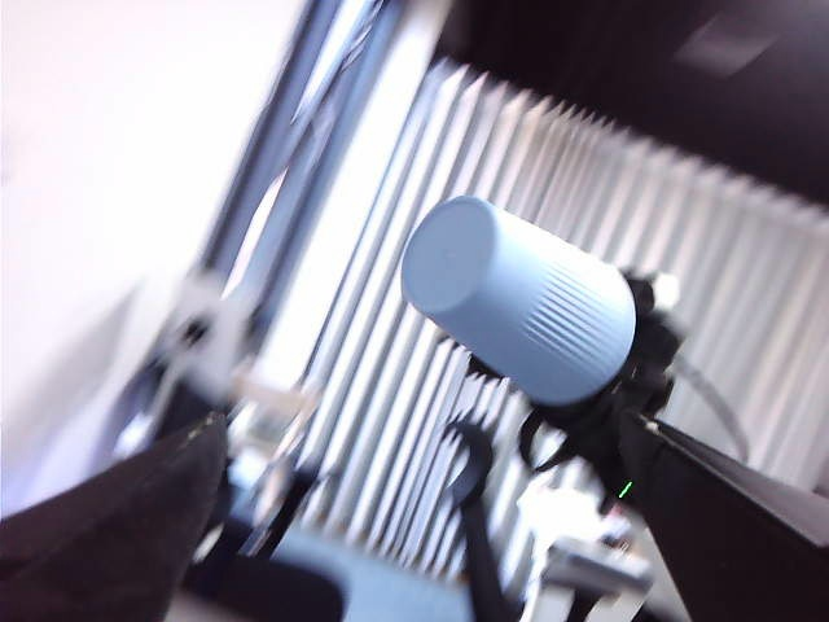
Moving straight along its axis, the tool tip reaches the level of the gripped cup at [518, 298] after 28 centimeters.
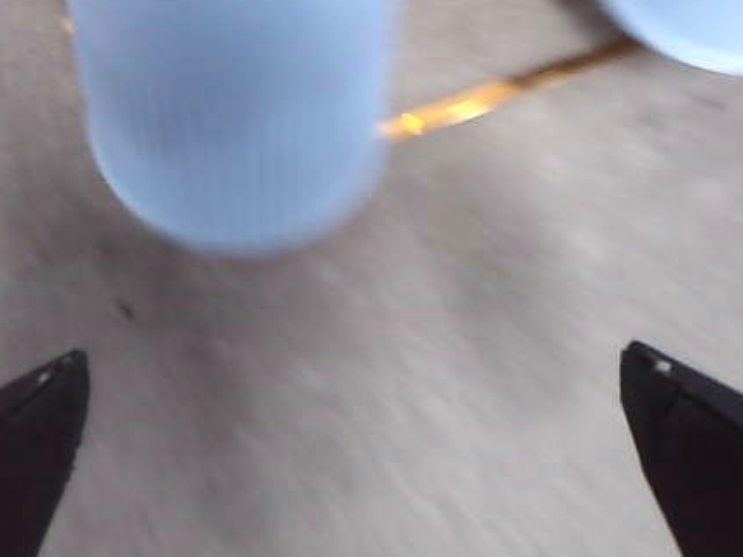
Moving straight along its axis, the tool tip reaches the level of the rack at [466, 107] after 16 centimeters.
